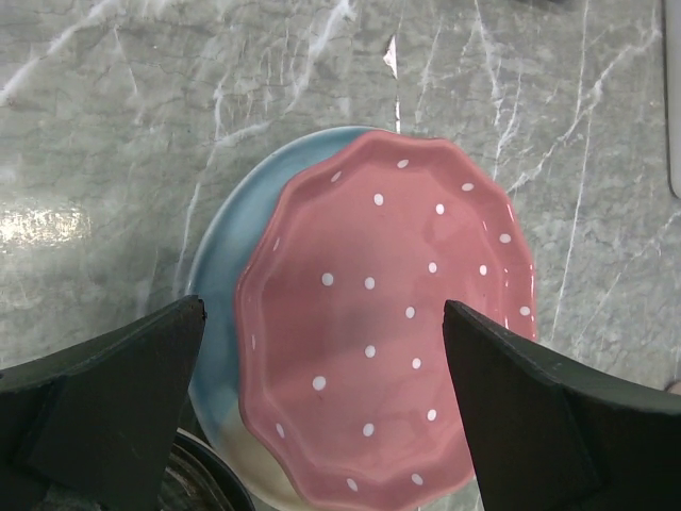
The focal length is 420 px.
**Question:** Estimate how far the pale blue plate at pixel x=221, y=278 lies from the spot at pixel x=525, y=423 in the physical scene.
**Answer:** 5.8 inches

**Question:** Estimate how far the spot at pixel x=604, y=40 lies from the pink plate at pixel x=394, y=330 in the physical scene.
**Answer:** 13.8 inches

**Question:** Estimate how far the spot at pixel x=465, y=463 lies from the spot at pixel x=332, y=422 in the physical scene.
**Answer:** 3.6 inches

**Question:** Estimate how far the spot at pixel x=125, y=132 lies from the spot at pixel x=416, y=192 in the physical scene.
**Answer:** 5.8 inches

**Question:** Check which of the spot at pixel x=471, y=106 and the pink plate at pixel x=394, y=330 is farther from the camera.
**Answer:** the spot at pixel x=471, y=106

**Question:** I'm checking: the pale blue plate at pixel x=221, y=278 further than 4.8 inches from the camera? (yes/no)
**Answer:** yes

